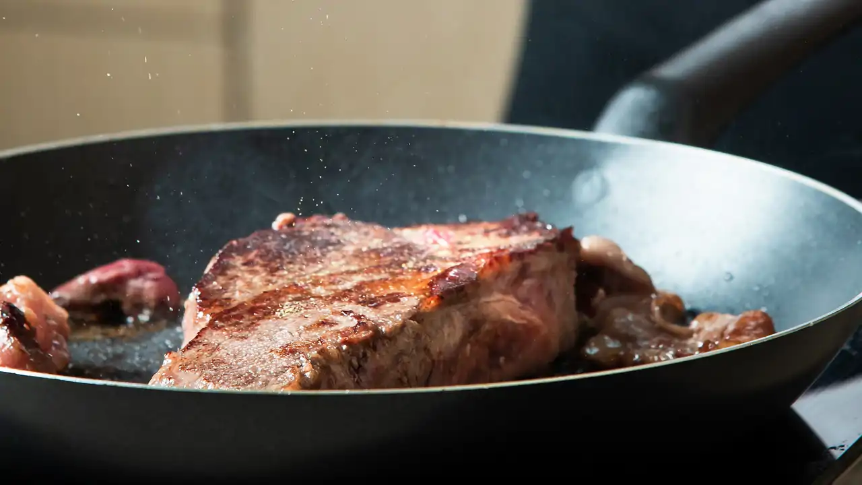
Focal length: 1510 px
Input: Not the pixel distance, the real one: how far is the piece of meat near column 378, row 307 from the spot at pixel column 143, row 397 (m)? Answer in a sentence.
Output: As the crow flies, the piece of meat near column 378, row 307 to the spot at pixel column 143, row 397 is 0.098m.
Input: Not the pixel distance, the real one: how far is the spot at pixel column 724, row 59 from the spot at pixel column 464, row 333 (m)? Answer in a sentence.
Output: As the crow flies, the spot at pixel column 724, row 59 to the spot at pixel column 464, row 333 is 0.198m.
Input: The piece of meat near column 378, row 307 is how far from the camera (m)? Answer in a sentence.
Output: From the viewpoint of this photo, the piece of meat near column 378, row 307 is 0.425m away.
Input: Of the spot at pixel column 143, row 397 and the spot at pixel column 724, row 59, which one is farther from the camera? Answer in a sentence.
Output: Comparing how far the spot at pixel column 724, row 59 and the spot at pixel column 143, row 397 are from the camera, the farther is the spot at pixel column 724, row 59.
Input: Farther one, the spot at pixel column 670, row 273 or the spot at pixel column 464, row 333? Answer in a sentence.
Output: In terms of distance to the camera, between the spot at pixel column 670, row 273 and the spot at pixel column 464, row 333 the larger belongs to the spot at pixel column 670, row 273.
